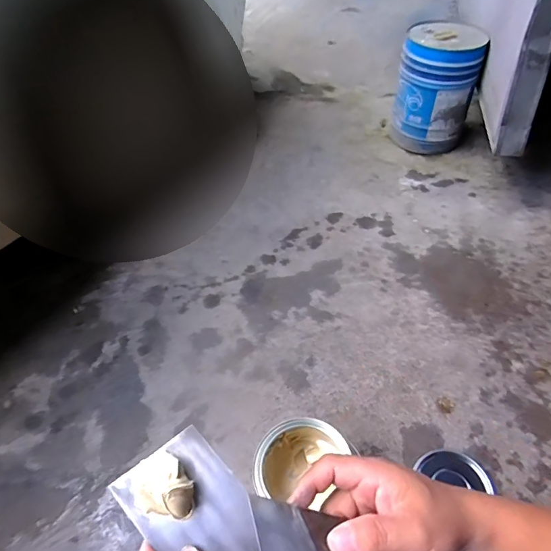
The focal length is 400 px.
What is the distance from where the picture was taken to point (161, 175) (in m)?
1.445

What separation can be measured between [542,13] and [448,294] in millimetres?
667

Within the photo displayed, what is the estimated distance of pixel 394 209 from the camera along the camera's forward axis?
1.270 meters

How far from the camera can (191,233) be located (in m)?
1.647

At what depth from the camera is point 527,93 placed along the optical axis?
3.232 feet

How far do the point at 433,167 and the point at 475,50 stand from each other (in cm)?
37.6

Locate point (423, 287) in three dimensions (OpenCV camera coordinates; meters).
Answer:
(0.399, 0.034, 1.051)

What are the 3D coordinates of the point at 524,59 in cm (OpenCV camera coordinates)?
(60.2, -52.0, 94.0)

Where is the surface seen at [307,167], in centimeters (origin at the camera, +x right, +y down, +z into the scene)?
(12.1, -39.5, 147.4)

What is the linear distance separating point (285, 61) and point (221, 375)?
1862 mm

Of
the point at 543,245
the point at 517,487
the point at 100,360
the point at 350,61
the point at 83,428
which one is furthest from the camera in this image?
the point at 350,61

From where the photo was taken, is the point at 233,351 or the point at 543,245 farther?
the point at 543,245

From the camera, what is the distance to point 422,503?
0.261m

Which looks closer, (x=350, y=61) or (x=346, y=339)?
(x=346, y=339)

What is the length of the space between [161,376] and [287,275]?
1.384 feet

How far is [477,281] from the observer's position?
1.072m

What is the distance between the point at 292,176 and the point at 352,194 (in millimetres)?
217

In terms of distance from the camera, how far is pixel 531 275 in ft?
3.506

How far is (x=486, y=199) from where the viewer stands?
4.387 feet

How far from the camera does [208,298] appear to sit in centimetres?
109.9

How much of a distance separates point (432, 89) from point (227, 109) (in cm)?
71.3

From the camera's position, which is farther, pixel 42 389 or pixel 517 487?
pixel 42 389

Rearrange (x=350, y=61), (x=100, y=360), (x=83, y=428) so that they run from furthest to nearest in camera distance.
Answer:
(x=350, y=61), (x=100, y=360), (x=83, y=428)
